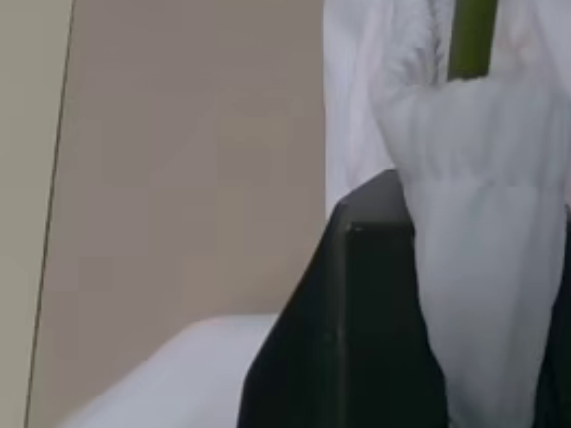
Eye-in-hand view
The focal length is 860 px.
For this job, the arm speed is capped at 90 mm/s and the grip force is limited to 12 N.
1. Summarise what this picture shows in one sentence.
A close-up shows gathered white fabric around a dark angular object, with a green bar at the top and a plain grey-brown surface to the left.
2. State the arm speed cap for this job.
The arm speed cap is 90 mm/s.
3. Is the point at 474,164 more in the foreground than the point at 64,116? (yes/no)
yes
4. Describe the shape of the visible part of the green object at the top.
It is a straight, narrow bar.
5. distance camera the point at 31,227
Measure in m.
approx. 0.309 metres
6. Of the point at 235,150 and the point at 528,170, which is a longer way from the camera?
the point at 235,150
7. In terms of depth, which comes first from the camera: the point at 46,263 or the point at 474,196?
the point at 474,196
